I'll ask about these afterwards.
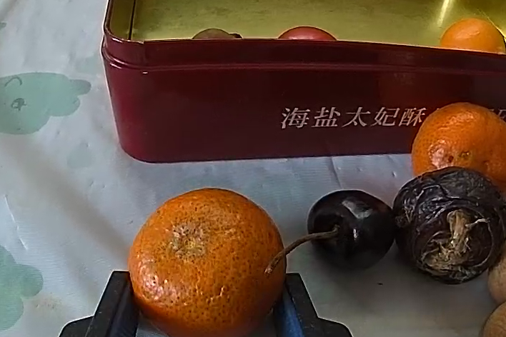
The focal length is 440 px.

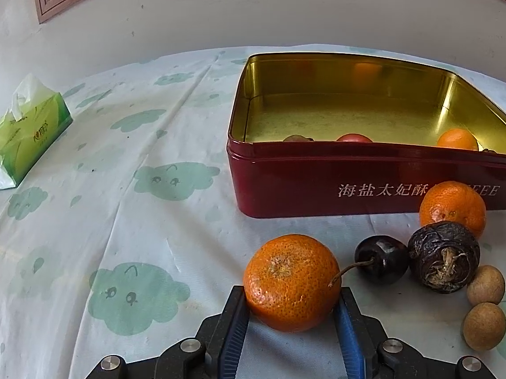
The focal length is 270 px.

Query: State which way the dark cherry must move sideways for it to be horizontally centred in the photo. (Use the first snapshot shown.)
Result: left
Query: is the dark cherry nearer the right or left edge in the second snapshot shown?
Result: right
